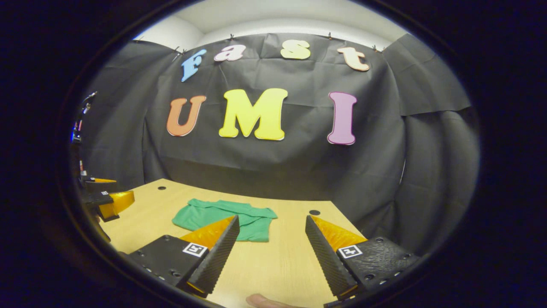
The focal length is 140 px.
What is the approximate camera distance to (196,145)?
0.678 meters

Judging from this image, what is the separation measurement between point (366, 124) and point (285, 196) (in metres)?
0.634

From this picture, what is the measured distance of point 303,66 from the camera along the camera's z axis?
627 millimetres

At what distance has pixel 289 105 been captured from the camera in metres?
0.641

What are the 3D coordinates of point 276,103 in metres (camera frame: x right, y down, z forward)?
(0.009, -0.316, 0.647)

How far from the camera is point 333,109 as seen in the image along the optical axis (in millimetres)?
596

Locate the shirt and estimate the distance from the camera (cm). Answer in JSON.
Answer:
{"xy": [203, 215], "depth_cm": 44.4}

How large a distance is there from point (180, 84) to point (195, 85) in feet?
0.539

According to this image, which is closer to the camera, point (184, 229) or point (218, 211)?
point (184, 229)

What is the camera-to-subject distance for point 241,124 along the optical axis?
2.191 feet

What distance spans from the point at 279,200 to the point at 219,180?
0.348 meters

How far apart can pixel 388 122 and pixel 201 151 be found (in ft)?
3.563

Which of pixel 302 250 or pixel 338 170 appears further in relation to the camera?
pixel 338 170

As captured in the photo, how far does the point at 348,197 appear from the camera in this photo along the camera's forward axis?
637 millimetres

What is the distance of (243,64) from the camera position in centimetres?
64.9

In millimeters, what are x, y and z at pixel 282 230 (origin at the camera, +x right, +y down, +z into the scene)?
(29, 303, 433)

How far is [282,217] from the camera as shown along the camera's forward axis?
0.524m
